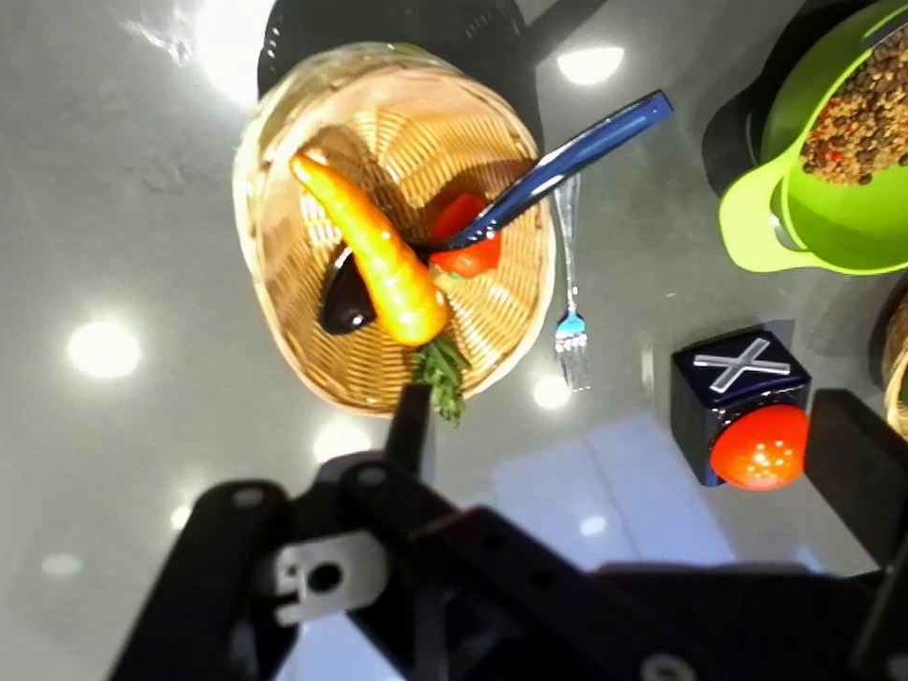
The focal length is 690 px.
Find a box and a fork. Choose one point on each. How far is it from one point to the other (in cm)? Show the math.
Box: pixel (733, 374), depth ≈ 59.7 cm
Fork: pixel (571, 332), depth ≈ 57.8 cm
Gap across the image ≈ 14.6 cm
Depth gap = 59.7 - 57.8 = 1.9 cm
Distance = √(gap across the image² + depth gap²) = √(14.6² + 1.9²) = 14.7 cm
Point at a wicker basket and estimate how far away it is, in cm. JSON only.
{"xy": [496, 332], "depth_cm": 50.9}
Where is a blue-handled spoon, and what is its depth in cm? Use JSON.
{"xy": [590, 146], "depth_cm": 37.5}
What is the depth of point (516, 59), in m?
0.458
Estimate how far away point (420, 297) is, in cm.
47.5
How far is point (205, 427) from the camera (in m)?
0.584
